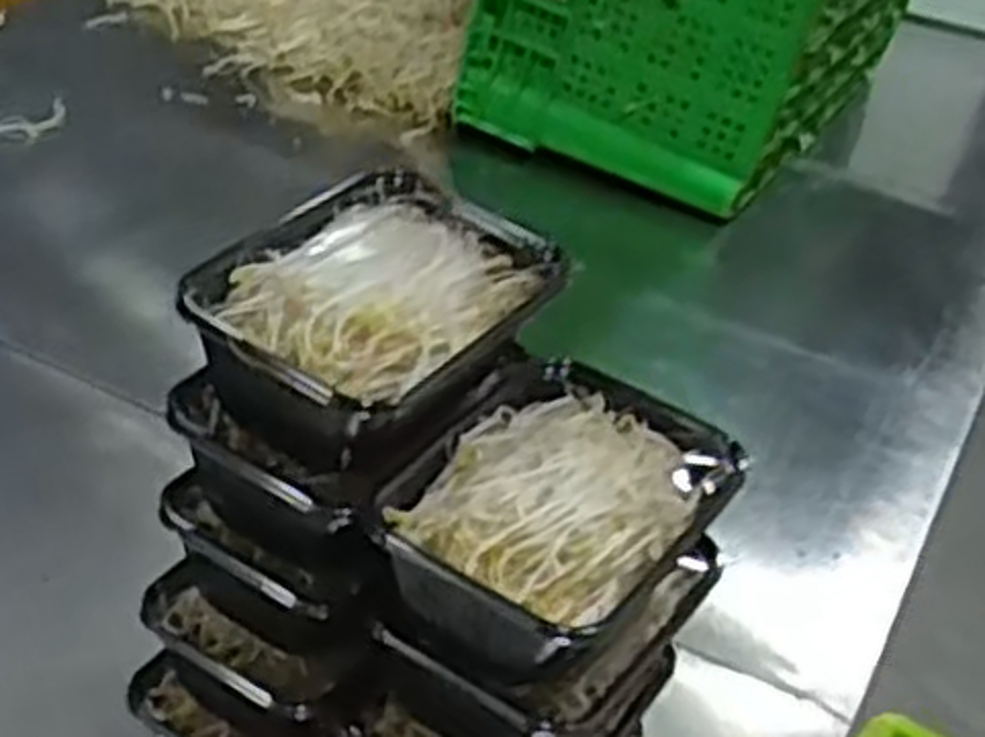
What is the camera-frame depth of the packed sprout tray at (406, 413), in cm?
68.2
